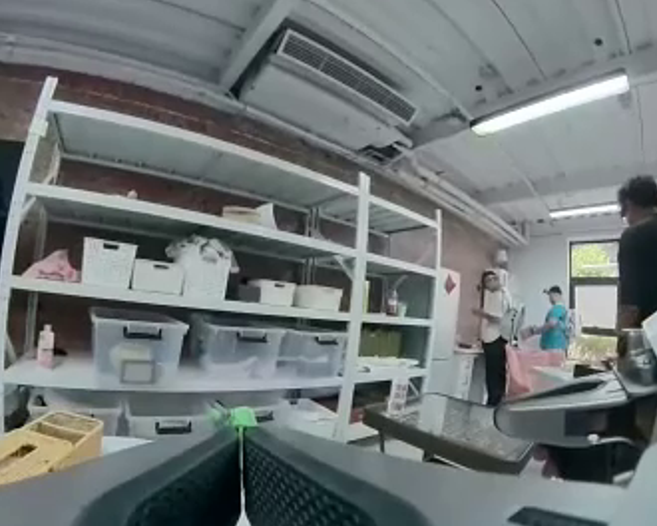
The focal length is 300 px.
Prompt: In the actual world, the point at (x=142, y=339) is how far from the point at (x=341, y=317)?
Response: About 122.4 centimeters.

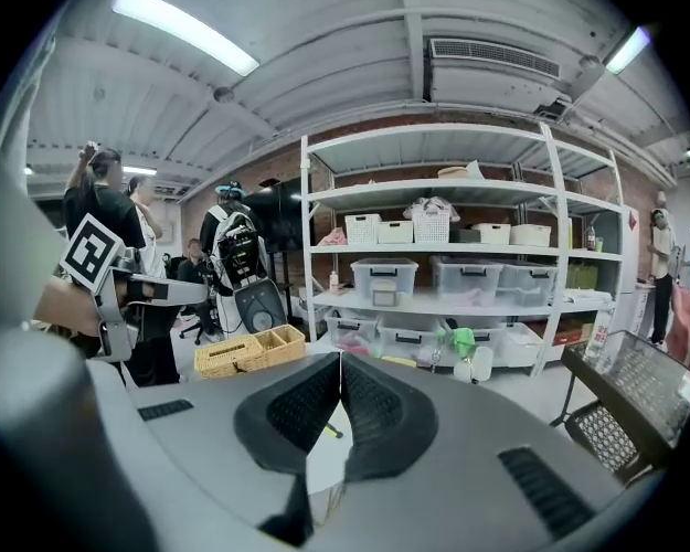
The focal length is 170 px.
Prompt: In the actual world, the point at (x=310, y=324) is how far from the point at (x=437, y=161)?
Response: About 199.4 centimeters.

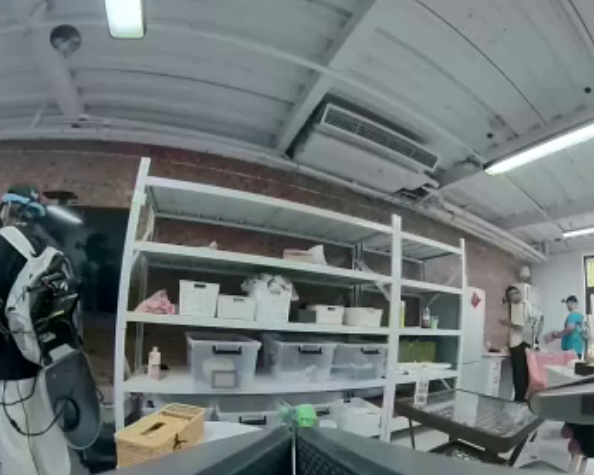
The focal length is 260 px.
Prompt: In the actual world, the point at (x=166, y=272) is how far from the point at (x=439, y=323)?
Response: About 282.3 centimeters.

